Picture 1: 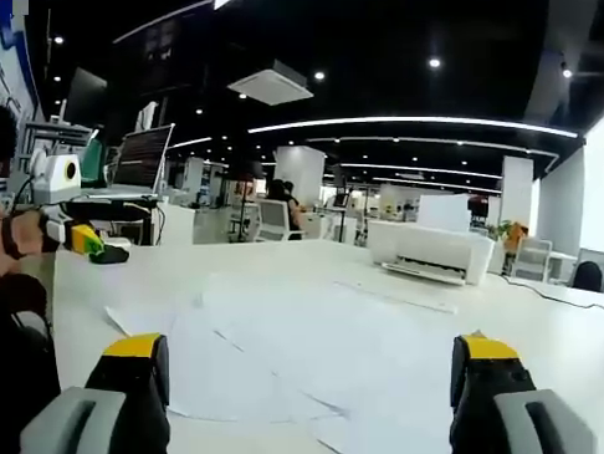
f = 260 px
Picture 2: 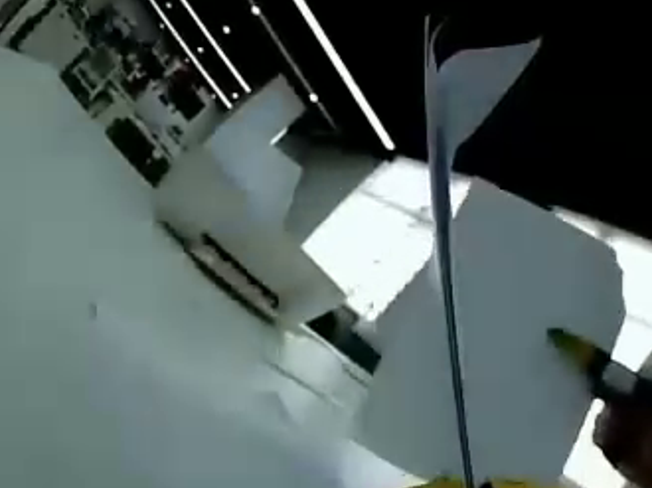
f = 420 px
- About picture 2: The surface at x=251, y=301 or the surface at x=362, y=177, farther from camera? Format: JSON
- {"result": "surface at x=362, y=177"}
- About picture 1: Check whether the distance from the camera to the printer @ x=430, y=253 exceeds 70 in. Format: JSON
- {"result": false}
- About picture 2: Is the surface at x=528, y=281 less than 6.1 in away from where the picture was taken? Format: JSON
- {"result": false}
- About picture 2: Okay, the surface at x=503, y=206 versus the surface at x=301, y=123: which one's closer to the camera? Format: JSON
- {"result": "surface at x=503, y=206"}
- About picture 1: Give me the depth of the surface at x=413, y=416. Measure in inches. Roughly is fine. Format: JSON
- {"result_in": 7}
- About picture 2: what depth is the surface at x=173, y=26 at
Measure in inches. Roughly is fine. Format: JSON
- {"result_in": 250}
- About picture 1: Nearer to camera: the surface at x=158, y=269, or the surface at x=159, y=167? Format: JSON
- {"result": "surface at x=158, y=269"}
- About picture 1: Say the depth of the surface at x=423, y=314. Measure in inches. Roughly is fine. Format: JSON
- {"result_in": 17}
